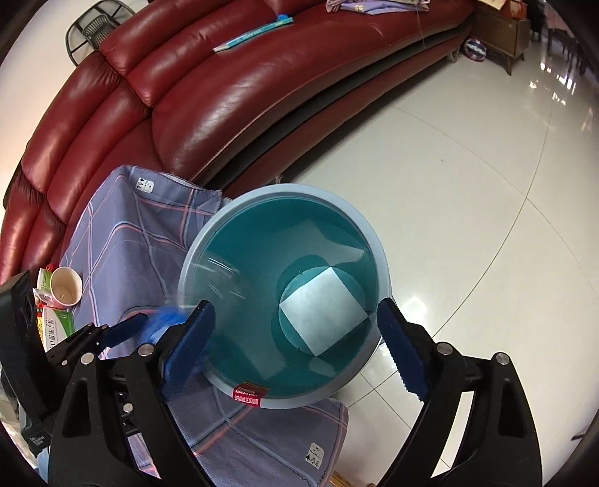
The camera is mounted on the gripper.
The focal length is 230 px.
Does the cloth-covered desk at [124, 239] appear deeper in the image than pixel [444, 198]?
Answer: No.
Would you say pixel [279, 241] is behind pixel [216, 82], depth-wise, from the camera's view?
Answer: No.
Please report the distance between the lens and pixel [449, 280]. Answer in centimetres.
Answer: 51.7
how far away is pixel [176, 73] from the camera in this shot
Answer in centimetres.
Answer: 64.8
Say how far pixel [449, 280] is from the cloth-covered desk at [124, 239]. Answer in centimetres.
Answer: 71.7
